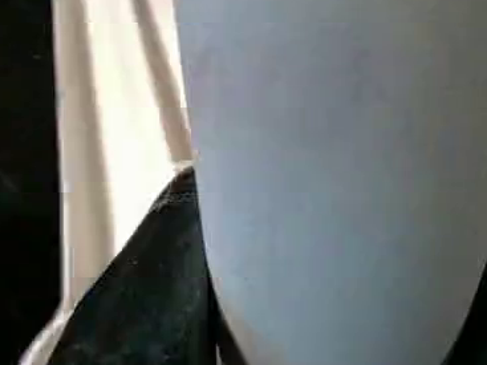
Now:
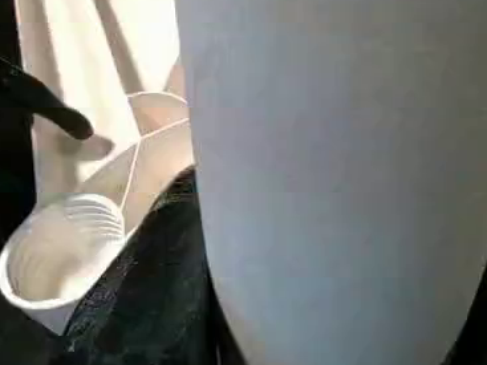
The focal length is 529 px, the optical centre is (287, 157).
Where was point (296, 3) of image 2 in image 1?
out of view
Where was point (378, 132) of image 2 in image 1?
out of view
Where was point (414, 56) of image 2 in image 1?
out of view
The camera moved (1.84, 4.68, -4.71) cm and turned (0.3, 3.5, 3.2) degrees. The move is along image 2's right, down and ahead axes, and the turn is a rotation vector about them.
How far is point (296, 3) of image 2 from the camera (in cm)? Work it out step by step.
Match in image 1: out of view, so can't triangulate
Depth by eye ≈ 4.5 cm
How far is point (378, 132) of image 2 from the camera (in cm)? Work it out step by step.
Match in image 1: out of view, so can't triangulate
Depth by eye ≈ 5.0 cm
